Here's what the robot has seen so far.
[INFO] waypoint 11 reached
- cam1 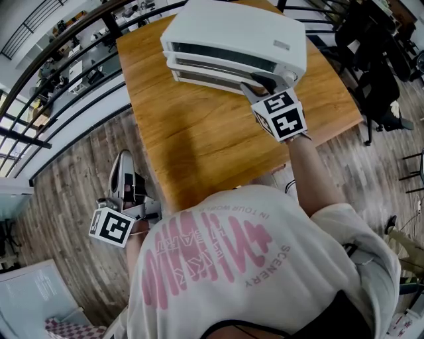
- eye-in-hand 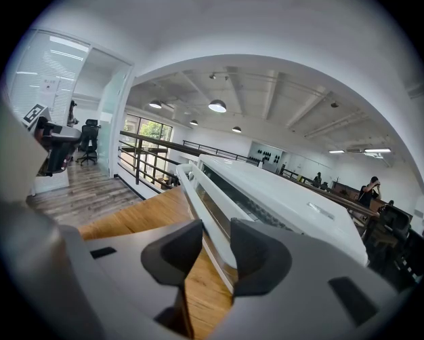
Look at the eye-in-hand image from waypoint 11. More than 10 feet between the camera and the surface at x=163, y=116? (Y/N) Y.
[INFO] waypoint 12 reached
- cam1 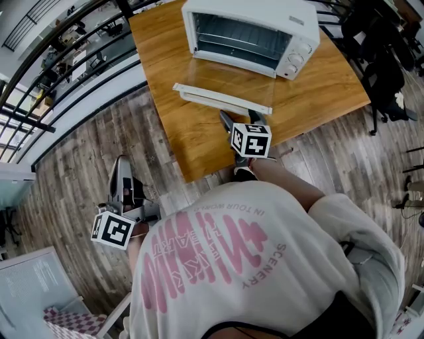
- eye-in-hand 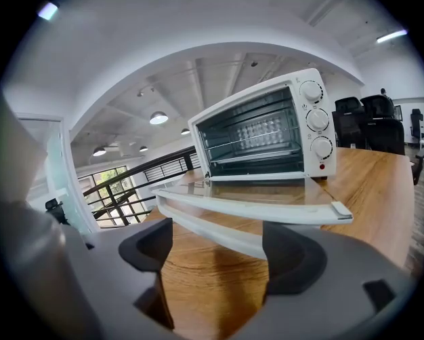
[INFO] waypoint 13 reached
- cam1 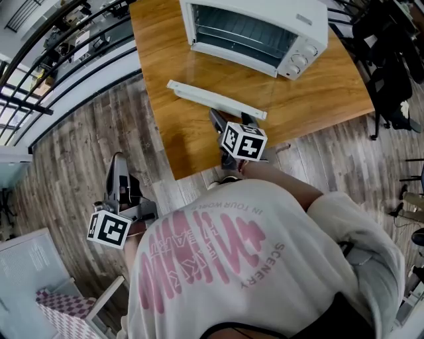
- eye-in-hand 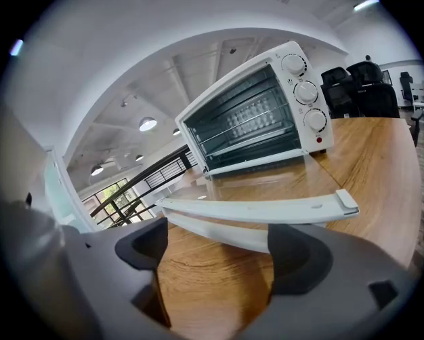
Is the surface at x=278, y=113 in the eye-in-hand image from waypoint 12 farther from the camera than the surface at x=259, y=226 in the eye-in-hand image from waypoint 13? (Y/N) Y.
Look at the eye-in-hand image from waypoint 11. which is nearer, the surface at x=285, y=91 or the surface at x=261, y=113 The surface at x=285, y=91.
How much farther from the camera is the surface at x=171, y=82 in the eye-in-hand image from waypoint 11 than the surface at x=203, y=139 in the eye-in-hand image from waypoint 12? 9.9 feet.
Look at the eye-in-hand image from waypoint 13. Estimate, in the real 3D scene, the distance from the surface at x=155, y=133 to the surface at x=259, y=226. 22.6 feet.
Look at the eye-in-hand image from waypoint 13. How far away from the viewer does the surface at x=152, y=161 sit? 19.5 feet.
